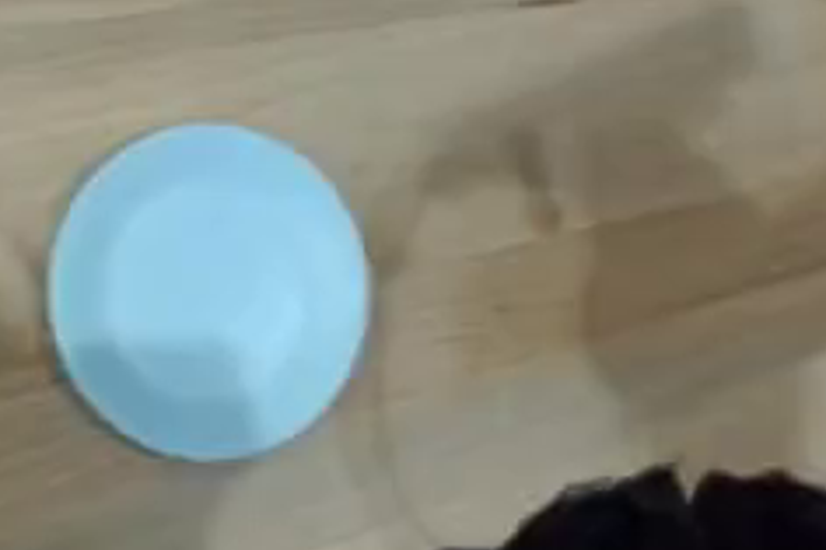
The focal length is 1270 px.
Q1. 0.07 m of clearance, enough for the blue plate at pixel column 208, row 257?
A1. nope

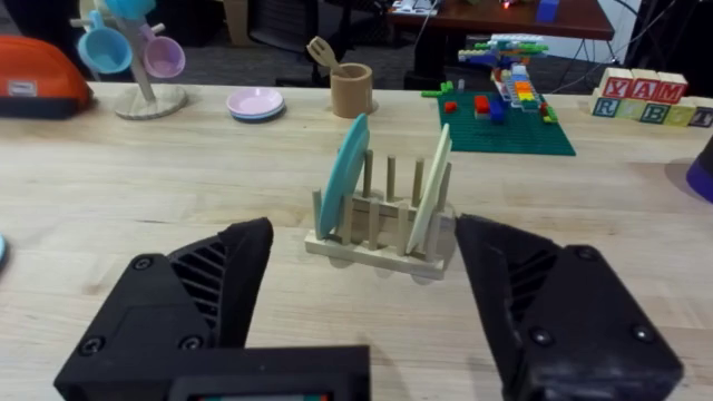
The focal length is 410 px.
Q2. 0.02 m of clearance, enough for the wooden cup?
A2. nope

